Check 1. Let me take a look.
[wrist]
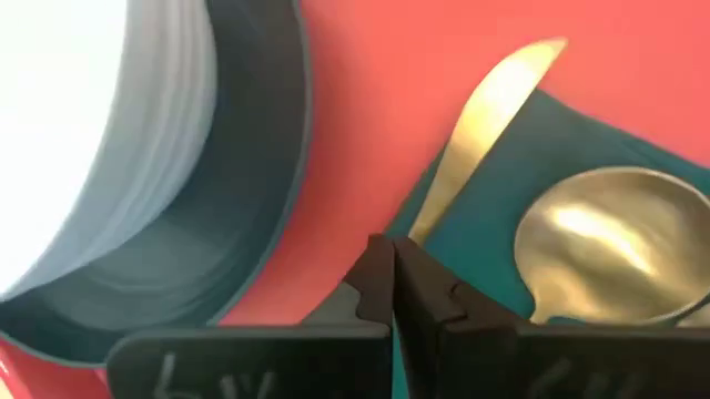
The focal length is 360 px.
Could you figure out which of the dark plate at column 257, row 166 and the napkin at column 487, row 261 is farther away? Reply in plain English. That would be the dark plate.
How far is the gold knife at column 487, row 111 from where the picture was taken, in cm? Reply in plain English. The gold knife at column 487, row 111 sits about 12.6 cm away.
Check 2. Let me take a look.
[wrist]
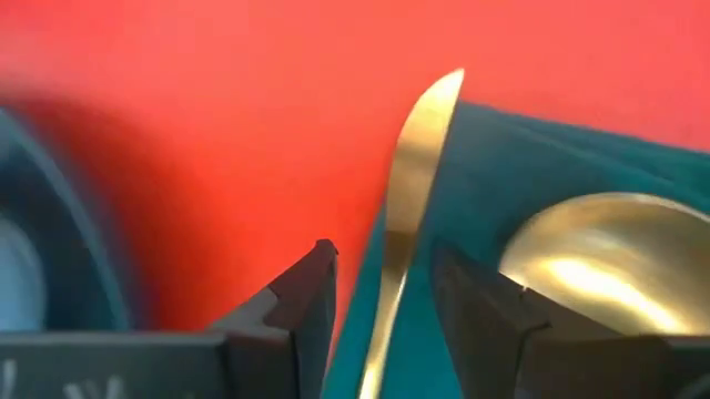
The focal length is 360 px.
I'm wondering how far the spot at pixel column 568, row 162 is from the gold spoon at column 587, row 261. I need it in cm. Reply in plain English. I get 2.8 cm.
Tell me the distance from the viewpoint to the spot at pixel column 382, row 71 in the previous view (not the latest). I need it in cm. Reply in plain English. 14.1 cm from the camera.
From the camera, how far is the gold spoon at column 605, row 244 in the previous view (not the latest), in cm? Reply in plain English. Looks like 11.5 cm.
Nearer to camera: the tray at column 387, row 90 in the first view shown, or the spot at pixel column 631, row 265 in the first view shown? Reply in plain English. The spot at pixel column 631, row 265 in the first view shown, it seems.
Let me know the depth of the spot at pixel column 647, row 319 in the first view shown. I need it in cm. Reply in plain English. 11.2 cm.
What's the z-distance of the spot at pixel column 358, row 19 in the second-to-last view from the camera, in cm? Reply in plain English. About 14.3 cm from the camera.
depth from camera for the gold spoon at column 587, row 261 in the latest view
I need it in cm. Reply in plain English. It's 10.0 cm away.
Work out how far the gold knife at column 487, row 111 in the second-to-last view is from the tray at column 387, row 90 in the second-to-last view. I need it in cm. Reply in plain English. 3.9 cm or so.
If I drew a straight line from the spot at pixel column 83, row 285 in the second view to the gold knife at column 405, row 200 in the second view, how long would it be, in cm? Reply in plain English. It comes to 12.9 cm.
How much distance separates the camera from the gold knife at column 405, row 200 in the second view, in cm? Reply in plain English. Close to 11.0 cm.
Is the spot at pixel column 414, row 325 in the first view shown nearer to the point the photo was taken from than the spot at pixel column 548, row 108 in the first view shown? Yes.
